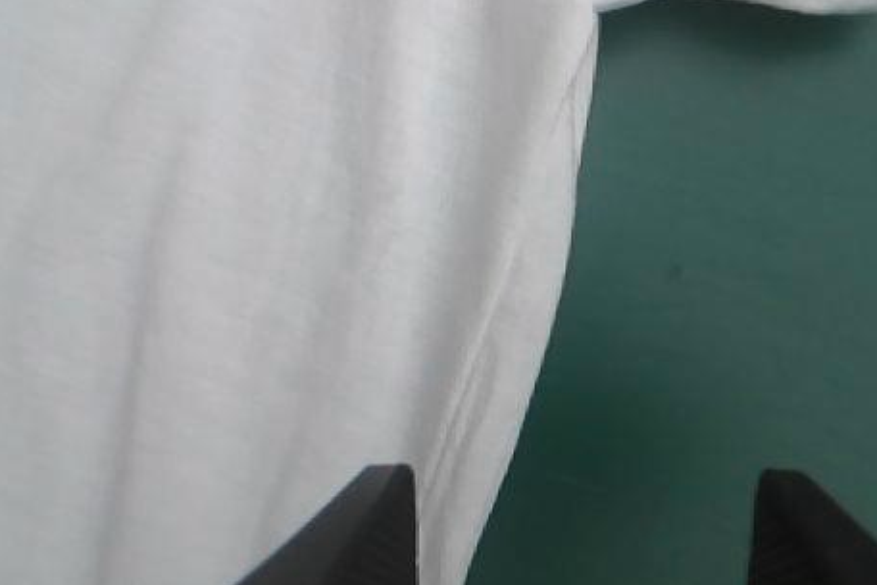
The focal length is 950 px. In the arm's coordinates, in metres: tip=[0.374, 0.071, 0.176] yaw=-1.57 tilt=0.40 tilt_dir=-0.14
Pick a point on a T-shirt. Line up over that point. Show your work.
T-shirt: pixel (275, 104)
Where the gripper would land: (553, 440)
Error right in the image: about -0.062 m
Error up in the image: about 0.073 m
Image right, in the arm's axes = (cos(yaw), sin(yaw)) = (cos(-1.57), sin(-1.57)) = (0.001, -1.000)
Image up, in the arm's axes = (-sin(yaw), cos(yaw)) = (1.000, 0.001)
Move = error right * image right + error up * image up = -0.062 * (0.001, -1.000) + 0.073 * (1.000, 0.001) = (0.073, 0.062) m
Target = tip + move = (0.374, 0.071) + (0.073, 0.062) = (0.447, 0.133) m
Distance to move = sqrt(0.073^2 + 0.062^2) = 0.096 m
Lined up before the move (within 0.02 m)? 0.096 >= 0.02, so no
